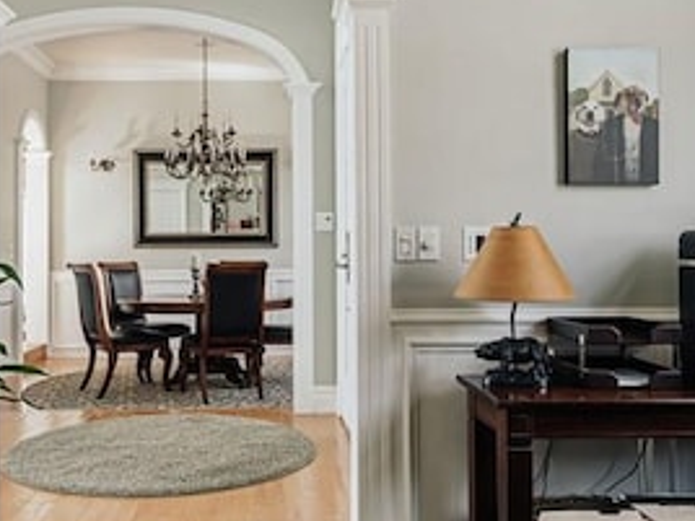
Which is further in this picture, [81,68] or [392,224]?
[81,68]

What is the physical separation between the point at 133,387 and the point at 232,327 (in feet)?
3.48

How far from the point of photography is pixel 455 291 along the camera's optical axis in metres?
2.84

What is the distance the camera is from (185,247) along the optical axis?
27.1ft

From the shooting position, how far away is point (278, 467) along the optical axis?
13.0 ft

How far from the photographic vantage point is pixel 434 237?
114 inches

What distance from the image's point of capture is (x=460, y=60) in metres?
2.92

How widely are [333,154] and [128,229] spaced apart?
3629mm

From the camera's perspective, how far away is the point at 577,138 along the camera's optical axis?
2.95 metres

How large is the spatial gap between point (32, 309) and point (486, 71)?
5.96 meters

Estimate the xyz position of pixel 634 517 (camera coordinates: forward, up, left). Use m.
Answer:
(2.60, -0.74, -0.81)

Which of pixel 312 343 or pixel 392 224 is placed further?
pixel 312 343

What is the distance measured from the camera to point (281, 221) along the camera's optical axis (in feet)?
27.4

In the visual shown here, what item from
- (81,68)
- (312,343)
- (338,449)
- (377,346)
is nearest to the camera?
(377,346)

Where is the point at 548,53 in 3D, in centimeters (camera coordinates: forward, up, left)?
(295, 69, -66)

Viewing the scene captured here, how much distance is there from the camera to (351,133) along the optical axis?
2982 millimetres

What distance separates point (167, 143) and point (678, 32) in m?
5.98

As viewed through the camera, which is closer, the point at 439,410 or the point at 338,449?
the point at 439,410

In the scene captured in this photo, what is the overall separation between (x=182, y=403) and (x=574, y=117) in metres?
3.57

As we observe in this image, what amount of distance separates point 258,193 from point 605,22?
564 centimetres

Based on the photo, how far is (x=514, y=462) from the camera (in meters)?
2.45

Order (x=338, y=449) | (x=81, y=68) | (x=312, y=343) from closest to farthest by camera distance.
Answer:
(x=338, y=449), (x=312, y=343), (x=81, y=68)

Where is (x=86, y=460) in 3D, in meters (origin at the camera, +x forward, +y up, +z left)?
(4.02, -0.96, 1.26)
